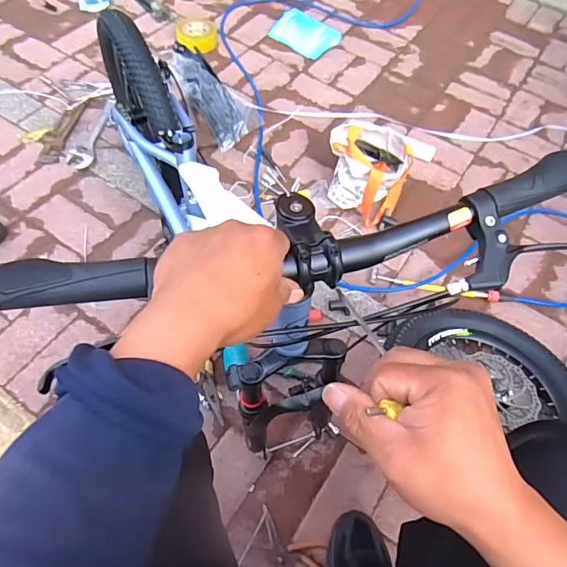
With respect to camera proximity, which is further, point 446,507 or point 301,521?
point 301,521

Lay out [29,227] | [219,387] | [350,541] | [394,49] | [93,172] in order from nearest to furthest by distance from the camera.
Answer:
[350,541] < [219,387] < [29,227] < [93,172] < [394,49]

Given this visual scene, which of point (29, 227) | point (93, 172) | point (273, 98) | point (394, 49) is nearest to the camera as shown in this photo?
point (29, 227)

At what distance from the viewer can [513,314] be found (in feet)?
3.404

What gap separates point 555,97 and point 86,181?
4.876 feet

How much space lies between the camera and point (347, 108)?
1.411 meters

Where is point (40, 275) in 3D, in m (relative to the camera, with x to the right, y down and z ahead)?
(-0.182, -0.006, 0.345)

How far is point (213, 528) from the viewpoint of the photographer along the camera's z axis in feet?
1.442

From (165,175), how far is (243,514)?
2.100ft

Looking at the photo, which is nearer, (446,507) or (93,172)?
(446,507)

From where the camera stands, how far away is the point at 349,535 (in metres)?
0.756

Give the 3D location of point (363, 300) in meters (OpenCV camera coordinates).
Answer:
(0.183, 0.039, 1.043)

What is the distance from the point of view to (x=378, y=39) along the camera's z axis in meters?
1.629

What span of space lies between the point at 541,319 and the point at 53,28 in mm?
1730

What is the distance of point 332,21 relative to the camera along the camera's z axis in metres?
1.650

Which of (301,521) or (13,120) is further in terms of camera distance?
(13,120)

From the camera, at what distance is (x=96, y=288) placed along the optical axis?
35.4cm

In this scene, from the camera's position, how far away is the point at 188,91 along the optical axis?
1322 mm

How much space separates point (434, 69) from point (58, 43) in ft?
4.149

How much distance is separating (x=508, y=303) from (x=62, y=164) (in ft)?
3.855

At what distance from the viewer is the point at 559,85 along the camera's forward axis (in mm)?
1544

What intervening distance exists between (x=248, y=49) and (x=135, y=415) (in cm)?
155.6

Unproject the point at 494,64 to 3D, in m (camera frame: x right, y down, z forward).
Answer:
(0.752, -0.781, 1.604)
